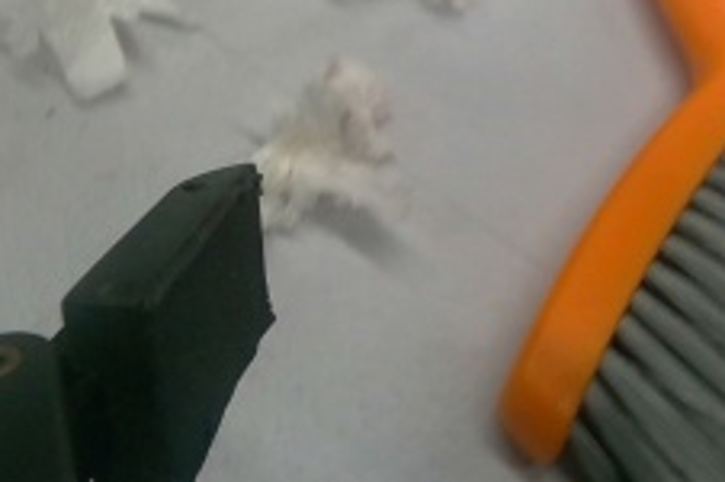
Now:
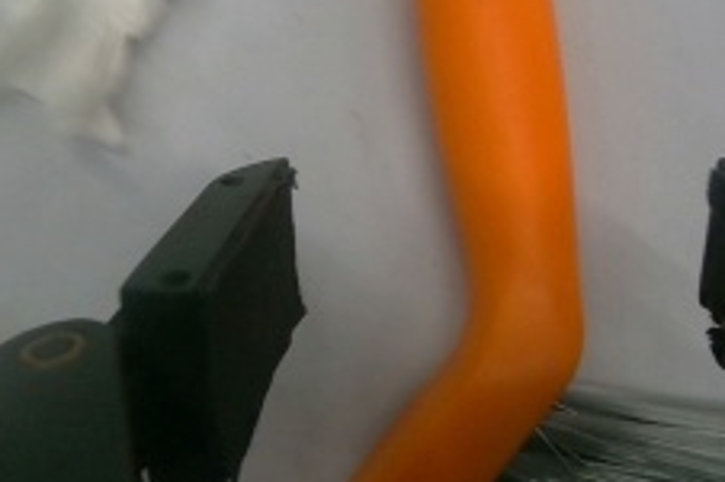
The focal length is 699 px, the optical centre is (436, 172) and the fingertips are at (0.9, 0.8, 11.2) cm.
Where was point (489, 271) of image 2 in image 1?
[693, 59]
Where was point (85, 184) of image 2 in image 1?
[436, 32]
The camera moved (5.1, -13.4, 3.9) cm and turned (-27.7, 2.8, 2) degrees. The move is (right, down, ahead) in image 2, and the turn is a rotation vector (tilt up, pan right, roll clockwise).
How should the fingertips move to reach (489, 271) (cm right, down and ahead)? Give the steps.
In image 1: (693, 59)
Lens distortion: small
Corrected for the turn = (693, 59) rotated by (27.7, -2.8, -2) degrees = (698, -357)
Disparity in y = -357 − 271 = -628 px
Pixels from centre = -357 − 172 = -529 px
Depth = (focal length × move down − pixels from centre × move ahead) ÷ disparity = (699 × (-13.4) − (-529) × 3.9) ÷ (-628) = (-9366.6 − (-2063.1)) ÷ (-628) = -7303.5 ÷ (-628) = 11.6 cm
Right of the camera = (x − centre x) × depth ÷ focal length = (489 − 436) × 11.6 ÷ 699 = 0.9 cm
Down from the camera = (y − centre y) × depth ÷ focal length = (271 − 172) × 11.6 ÷ 699 = 1.6 cm
Offset = (right, down, depth) − fingertips = (0.9, 1.6, 11.6) − (0.9, 0.8, 11.2) = (0.0, 0.8, 0.4) cm
Is that point where the fingertips would close? yes
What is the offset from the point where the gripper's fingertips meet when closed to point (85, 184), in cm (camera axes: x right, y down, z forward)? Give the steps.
In image 1: (436, 32)
Lens distortion: small
Corrected for the turn = (436, 32) rotated by (27.7, -2.8, -2) degrees = (383, -394)
Disparity in y = -394 − 184 = -578 px
Pixels from centre = -394 − 172 = -566 px
Depth = (focal length × move down − pixels from centre × move ahead) ÷ disparity = (699 × (-13.4) − (-566) × 3.9) ÷ (-578) = (-9366.6 − (-2207.4)) ÷ (-578) = -7159.2 ÷ (-578) = 12.4 cm
Right of the camera = (x − centre x) × depth ÷ focal length = (85 − 436) × 12.4 ÷ 699 = -6.2 cm
Down from the camera = (y − centre y) × depth ÷ focal length = (184 − 172) × 12.4 ÷ 699 = 0.2 cm
Offset = (right, down, depth) − fingertips = (-6.2, 0.2, 12.4) − (0.9, 0.8, 11.2) = (-7.1, -0.6, 1.2) cm
Is that point where the fingertips would close? no
